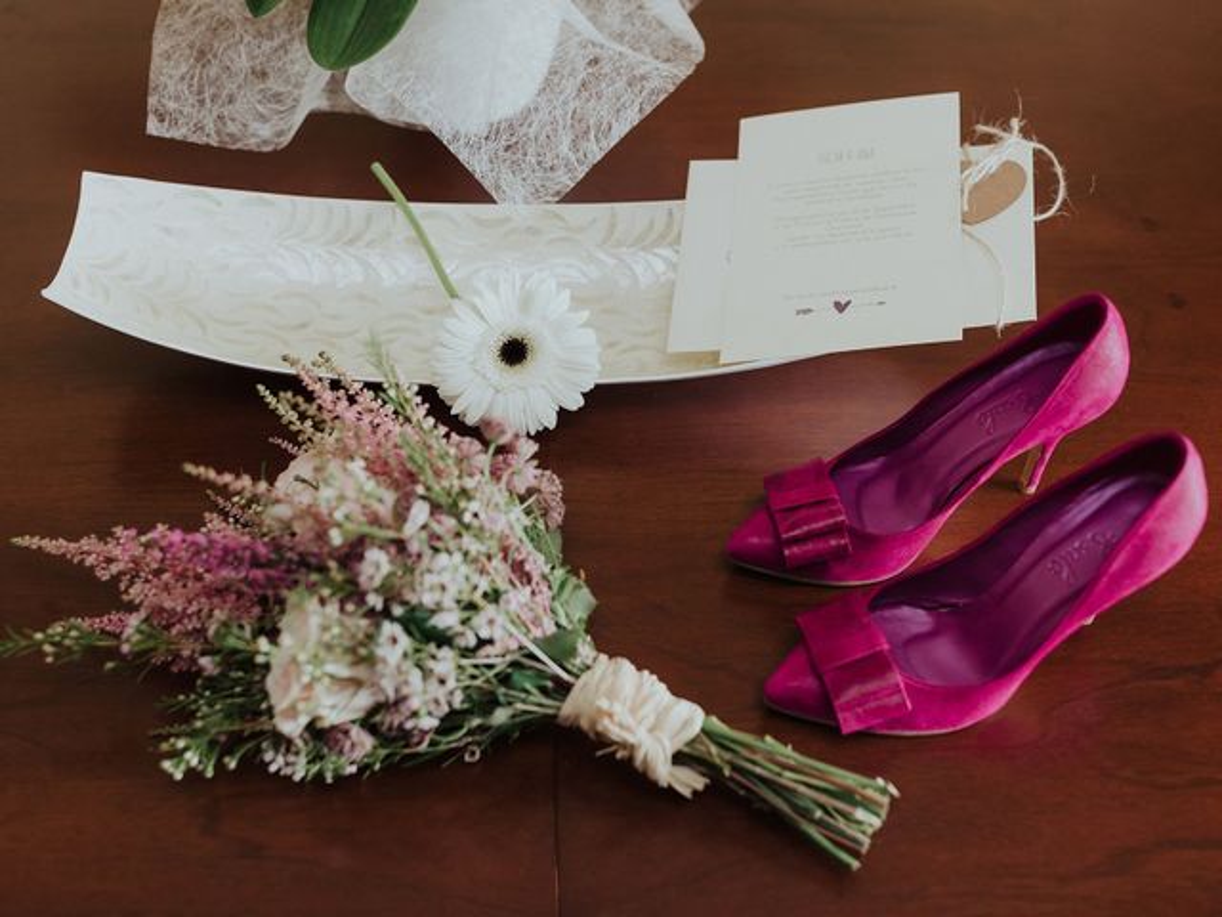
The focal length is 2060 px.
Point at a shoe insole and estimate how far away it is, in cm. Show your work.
Position in the image: (1012, 589)
Edges: (902, 669), (1161, 478)
Span in pixels = √((1161 - 902)² + (669 - 478)²) = 322 px
Real span ≈ 16.4 cm
Distance from the camera = focal length · real span / span in pixels = 2060 · 16.4 / 322 = 104.9 cm
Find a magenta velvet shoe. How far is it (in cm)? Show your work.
Position in the image: (997, 598)
Edges: (791, 713), (1203, 476)
Span in pixels = √((1203 - 791)² + (713 - 476)²) = 475 px
Real span ≈ 23.9 cm
Distance from the camera = focal length · real span / span in pixels = 2060 · 23.9 / 475 = 103.7 cm
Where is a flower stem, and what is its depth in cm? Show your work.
Position in the image: (415, 228)
Edges: (377, 163), (457, 297)
Span in pixels = √((457 - 377)² + (297 - 163)²) = 156 px
Real span ≈ 8.6 cm
Distance from the camera = focal length · real span / span in pixels = 2060 · 8.6 / 156 = 113.6 cm
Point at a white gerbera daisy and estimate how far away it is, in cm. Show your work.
Position in the image: (516, 352)
Edges: (434, 369), (594, 337)
Span in pixels = √((594 - 434)² + (369 - 337)²) = 163 px
Real span ≈ 8.9 cm
Distance from the camera = focal length · real span / span in pixels = 2060 · 8.9 / 163 = 112.5 cm
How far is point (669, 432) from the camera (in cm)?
115.2
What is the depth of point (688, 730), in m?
0.983
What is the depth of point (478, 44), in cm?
124.2
